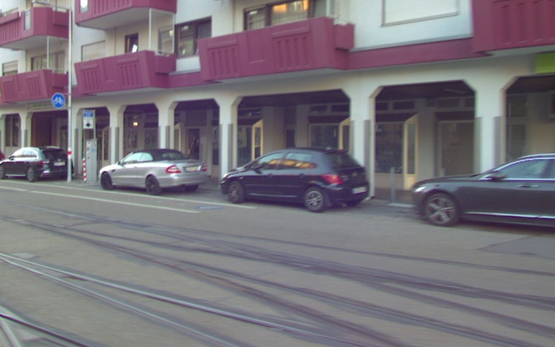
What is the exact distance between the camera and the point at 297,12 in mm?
17511

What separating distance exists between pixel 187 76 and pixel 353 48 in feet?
21.0

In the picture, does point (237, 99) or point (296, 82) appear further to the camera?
point (237, 99)

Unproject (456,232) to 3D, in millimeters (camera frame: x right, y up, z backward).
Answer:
(3149, -1020, -11161)

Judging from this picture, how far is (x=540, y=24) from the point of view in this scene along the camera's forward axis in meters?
12.0

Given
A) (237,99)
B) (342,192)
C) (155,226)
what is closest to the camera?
(155,226)

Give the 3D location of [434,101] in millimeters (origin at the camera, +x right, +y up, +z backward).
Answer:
(4749, 2198, -18789)

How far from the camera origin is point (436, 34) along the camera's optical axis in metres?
14.5

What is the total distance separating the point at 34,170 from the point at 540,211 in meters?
18.6

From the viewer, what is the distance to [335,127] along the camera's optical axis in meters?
20.7

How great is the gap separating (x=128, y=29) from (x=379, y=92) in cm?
1121

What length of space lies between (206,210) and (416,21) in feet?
22.7

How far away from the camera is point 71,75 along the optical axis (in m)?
24.9

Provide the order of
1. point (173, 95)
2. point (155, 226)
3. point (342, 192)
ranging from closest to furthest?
point (155, 226)
point (342, 192)
point (173, 95)

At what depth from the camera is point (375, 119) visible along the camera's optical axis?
16004 mm

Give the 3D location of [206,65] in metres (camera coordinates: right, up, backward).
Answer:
(-2.19, 3.26, -17.61)

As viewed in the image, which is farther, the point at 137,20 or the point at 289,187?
the point at 137,20

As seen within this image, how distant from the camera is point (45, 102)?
1037 inches

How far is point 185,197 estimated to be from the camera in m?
17.0

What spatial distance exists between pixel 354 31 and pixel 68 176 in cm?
1312

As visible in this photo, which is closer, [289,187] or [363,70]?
[289,187]

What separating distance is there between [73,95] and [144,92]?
442 centimetres

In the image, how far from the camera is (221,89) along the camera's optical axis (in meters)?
19.1
